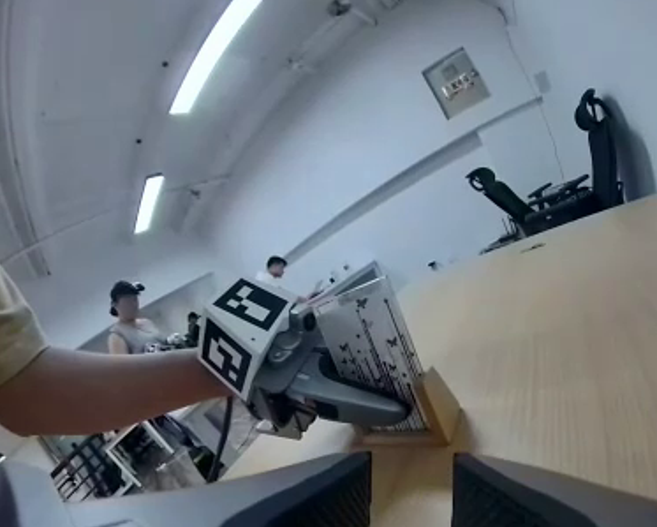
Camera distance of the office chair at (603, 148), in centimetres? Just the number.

75.9

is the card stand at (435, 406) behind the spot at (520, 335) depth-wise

no

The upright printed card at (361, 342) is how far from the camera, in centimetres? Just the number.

21.4

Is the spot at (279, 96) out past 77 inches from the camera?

yes

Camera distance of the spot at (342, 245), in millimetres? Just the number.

3531

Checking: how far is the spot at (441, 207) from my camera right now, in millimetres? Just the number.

2579

